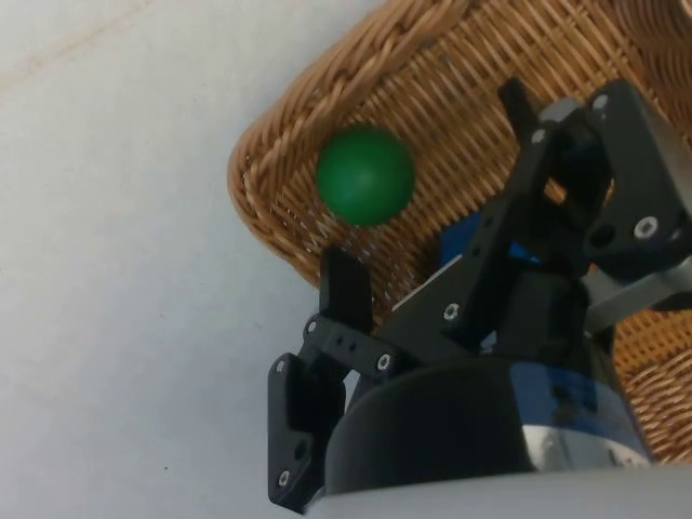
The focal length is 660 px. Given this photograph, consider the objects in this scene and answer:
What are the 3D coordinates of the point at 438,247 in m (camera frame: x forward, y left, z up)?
(0.332, -0.046, 0.012)

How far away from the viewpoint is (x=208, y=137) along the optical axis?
321 millimetres

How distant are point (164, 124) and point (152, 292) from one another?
0.362 ft

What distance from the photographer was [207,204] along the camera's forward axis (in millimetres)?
346

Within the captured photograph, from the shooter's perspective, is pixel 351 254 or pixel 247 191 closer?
pixel 247 191

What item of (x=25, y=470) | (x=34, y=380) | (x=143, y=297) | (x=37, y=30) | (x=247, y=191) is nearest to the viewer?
(x=247, y=191)

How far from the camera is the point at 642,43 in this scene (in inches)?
10.40

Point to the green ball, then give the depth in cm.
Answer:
(367, 176), 27.8 cm

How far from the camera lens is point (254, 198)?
27.0 centimetres

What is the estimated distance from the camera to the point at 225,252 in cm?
36.5

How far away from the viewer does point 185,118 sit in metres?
0.315

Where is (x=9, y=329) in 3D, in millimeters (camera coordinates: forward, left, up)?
(409, 209, -36)

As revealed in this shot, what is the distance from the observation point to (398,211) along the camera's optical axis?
0.295m

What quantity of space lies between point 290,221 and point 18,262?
0.605 feet

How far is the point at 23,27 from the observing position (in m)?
0.292

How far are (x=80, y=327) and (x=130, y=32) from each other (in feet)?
0.632

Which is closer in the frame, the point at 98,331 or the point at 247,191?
the point at 247,191

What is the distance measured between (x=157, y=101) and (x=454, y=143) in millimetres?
140
